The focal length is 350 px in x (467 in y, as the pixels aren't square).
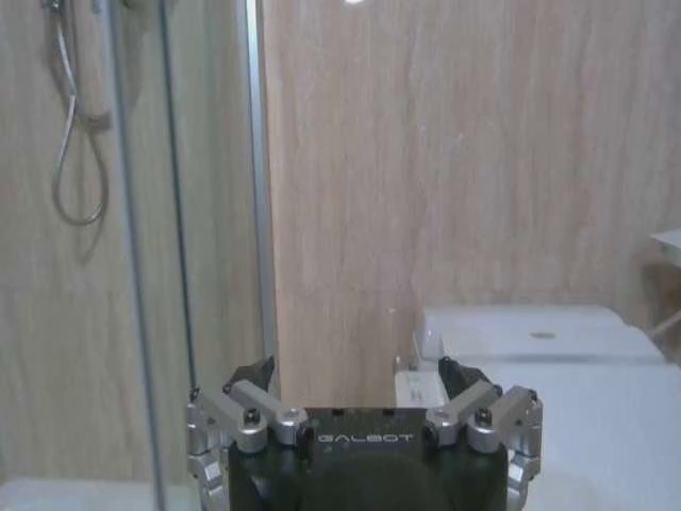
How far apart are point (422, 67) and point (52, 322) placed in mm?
1131

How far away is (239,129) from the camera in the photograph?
832 millimetres

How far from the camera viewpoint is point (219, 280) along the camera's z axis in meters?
0.74

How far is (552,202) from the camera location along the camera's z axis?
2.803 feet

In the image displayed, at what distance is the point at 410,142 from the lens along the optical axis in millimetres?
853

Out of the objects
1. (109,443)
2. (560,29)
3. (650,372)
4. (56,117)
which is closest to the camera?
(650,372)

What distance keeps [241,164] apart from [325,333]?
39.3cm

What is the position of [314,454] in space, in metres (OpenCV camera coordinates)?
(-0.011, 0.055, 0.130)

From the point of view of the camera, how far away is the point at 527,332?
66.2 cm

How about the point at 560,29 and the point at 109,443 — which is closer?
the point at 560,29

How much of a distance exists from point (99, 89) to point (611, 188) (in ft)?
4.26

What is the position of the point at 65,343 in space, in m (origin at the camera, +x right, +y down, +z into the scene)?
(-0.795, 0.179, 0.978)

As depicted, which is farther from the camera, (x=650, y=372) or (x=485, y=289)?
(x=485, y=289)

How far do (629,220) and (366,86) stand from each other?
2.289 feet

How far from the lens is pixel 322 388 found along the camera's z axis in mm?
957

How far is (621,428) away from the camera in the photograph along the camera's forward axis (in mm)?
499

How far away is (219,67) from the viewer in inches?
30.32

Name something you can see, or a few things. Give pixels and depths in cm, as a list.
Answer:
- shower hose [66,143]: 90.3 cm
